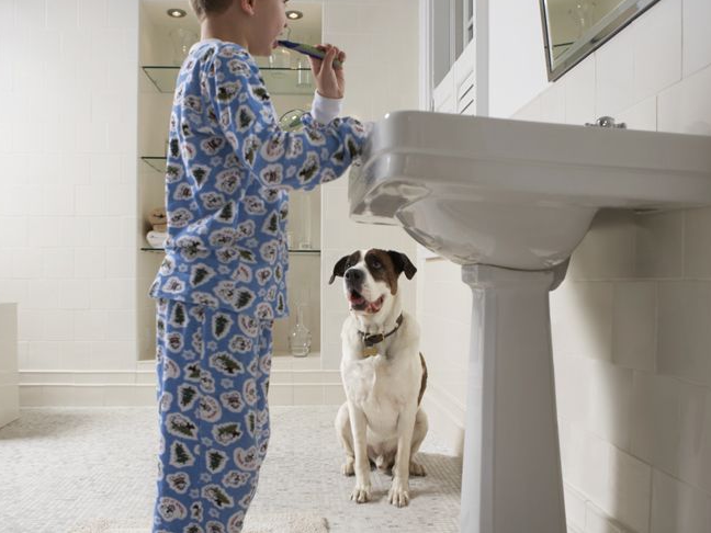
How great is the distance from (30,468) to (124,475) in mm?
350

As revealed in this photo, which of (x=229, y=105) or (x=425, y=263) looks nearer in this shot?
(x=229, y=105)

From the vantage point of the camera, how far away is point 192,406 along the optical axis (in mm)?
1085

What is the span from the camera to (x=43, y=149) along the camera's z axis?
128 inches

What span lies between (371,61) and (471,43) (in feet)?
3.40

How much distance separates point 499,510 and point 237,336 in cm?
52

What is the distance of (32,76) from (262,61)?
1.10m

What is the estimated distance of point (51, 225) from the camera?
3254mm

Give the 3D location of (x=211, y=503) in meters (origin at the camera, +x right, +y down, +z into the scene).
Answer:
(-0.23, 0.38, 1.09)

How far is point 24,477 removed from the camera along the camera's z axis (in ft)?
7.13

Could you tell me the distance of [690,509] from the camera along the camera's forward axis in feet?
3.43

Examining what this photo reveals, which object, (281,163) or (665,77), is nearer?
(281,163)

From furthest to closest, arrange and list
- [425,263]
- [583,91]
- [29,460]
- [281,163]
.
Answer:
[425,263] → [29,460] → [583,91] → [281,163]

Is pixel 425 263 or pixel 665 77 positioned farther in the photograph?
pixel 425 263

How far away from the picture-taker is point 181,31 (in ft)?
11.0

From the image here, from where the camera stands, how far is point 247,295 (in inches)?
43.0

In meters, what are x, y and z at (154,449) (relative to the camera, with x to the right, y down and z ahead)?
(-0.75, 0.68, 2.52)

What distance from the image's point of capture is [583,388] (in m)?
1.43

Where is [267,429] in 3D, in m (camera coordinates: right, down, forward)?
(-0.16, 0.29, 1.19)

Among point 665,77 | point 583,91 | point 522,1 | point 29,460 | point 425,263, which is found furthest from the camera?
point 425,263

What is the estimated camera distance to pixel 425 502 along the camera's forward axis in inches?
75.4

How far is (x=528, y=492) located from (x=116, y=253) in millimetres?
2629

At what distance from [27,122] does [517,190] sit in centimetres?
301
